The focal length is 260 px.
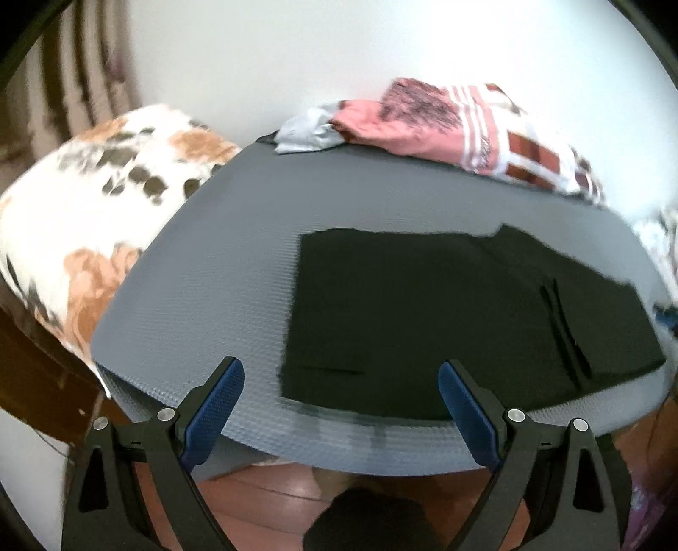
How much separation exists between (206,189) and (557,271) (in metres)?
0.563

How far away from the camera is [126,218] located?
29.4cm

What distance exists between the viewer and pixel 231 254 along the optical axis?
29.0 centimetres

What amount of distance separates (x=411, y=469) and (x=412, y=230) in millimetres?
267

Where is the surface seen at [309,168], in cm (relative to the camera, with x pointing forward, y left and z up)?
(43.7, 5.6, 21.4)

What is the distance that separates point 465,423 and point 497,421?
18 millimetres

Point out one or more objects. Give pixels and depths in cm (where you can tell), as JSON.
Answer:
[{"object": "black pants", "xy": [445, 318], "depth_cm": 21.1}, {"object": "floral cushion", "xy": [85, 212]}]

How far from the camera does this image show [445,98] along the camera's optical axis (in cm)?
43.2

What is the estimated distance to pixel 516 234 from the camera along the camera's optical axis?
0.285 m

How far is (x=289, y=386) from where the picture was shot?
16.7cm

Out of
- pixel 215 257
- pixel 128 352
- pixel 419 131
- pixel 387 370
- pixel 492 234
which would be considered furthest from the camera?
pixel 419 131

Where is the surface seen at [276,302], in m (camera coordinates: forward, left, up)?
(0.246, 0.061, -0.015)

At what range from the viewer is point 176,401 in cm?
17.7

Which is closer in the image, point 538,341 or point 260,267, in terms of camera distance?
point 538,341

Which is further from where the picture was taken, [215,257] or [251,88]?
[251,88]

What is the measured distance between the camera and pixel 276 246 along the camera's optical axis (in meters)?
0.297

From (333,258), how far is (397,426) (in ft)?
0.492

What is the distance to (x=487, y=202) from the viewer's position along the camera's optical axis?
1.227ft
